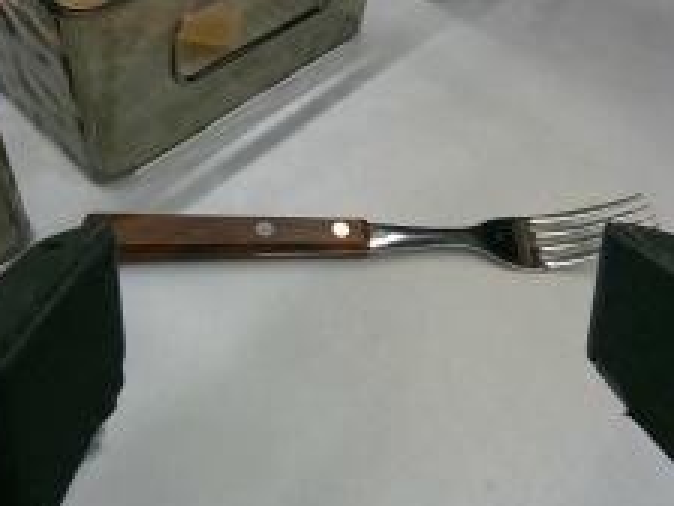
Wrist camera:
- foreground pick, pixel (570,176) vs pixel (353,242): pixel (353,242)
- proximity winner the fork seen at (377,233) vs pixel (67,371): pixel (67,371)
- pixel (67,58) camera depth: 0.190 metres
